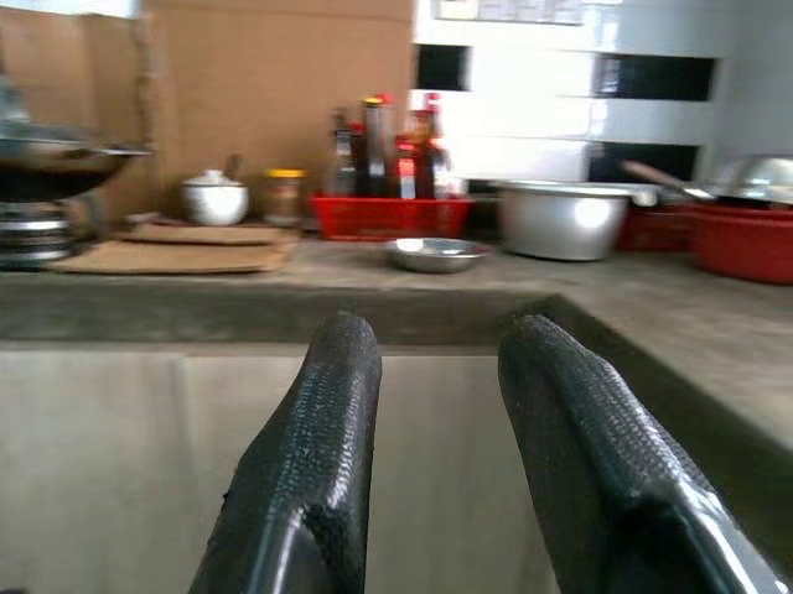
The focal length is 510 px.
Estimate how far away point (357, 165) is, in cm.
98.5
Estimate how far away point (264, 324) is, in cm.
64.0
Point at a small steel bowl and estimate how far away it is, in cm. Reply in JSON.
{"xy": [434, 259], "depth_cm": 70.4}
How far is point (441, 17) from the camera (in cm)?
107.9
